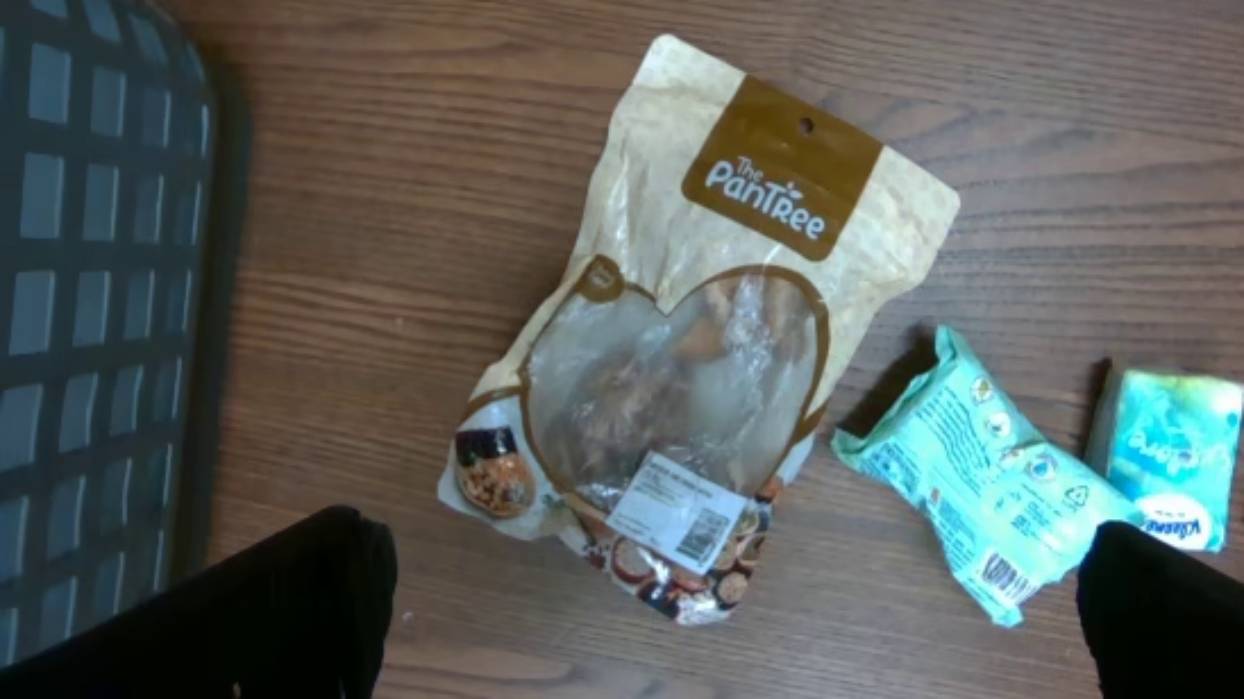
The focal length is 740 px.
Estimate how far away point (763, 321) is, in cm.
31.1
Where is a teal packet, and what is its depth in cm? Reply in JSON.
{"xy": [1015, 504], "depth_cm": 31.3}
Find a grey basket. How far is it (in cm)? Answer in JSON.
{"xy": [107, 98], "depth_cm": 24.8}
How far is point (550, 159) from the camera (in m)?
0.342
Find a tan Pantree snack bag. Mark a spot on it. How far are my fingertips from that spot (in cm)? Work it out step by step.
Where the fingertips would meet: pixel (721, 552), depth ~ 9.5 cm
Tan Pantree snack bag: pixel (763, 225), depth ~ 30.5 cm
Ahead = object depth - fingertip depth = 30.5 - 9.5 = 21.0 cm
Right of the fingertips ~ 1.5 cm
Down from the fingertips ~ -6.1 cm
Distance = sqrt(ahead**2 + right**2 + down**2) = sqrt(21.0**2 + 1.5**2 + (-6.1)**2) = 21.9 cm
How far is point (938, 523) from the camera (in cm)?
29.9
